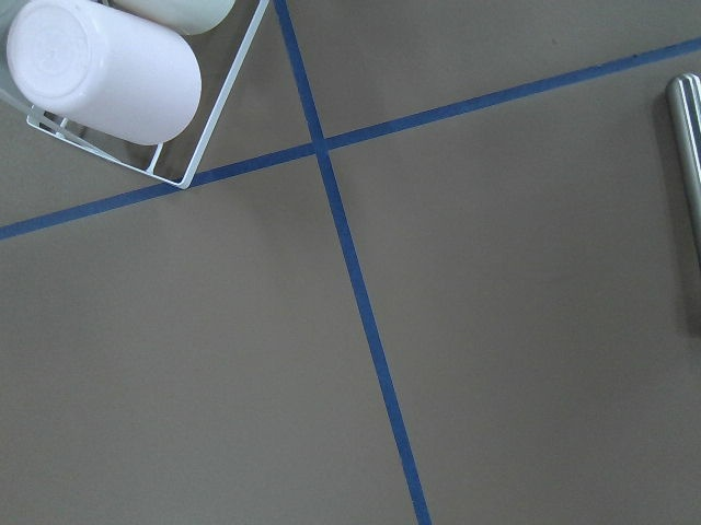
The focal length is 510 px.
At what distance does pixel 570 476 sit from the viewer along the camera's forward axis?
39.1 centimetres

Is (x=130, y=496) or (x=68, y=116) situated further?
(x=130, y=496)

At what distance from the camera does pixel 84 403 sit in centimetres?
39.4

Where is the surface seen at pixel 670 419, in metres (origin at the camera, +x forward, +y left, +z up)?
(0.394, -0.248, -0.120)

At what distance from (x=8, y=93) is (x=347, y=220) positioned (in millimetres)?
231

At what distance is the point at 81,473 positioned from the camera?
0.391 metres

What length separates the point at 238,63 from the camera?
16.02 inches

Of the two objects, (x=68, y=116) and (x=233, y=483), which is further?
(x=233, y=483)

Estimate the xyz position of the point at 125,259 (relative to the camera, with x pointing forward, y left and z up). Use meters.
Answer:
(0.400, 0.177, 0.004)

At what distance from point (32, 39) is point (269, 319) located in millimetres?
234

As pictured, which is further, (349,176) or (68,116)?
(349,176)

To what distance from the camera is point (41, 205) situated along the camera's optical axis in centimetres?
40.3

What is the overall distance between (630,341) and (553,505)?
14.0 centimetres

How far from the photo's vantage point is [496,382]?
0.395m

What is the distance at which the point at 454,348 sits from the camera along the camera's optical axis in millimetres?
397

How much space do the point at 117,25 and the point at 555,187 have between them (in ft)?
1.057

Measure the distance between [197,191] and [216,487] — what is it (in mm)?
230

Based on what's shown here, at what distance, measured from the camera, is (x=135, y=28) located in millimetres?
269

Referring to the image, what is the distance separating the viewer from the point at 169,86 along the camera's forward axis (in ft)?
0.954

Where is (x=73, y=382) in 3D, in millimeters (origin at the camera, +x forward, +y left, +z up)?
(394, 215, -91)

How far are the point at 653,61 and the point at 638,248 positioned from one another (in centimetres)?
15.3
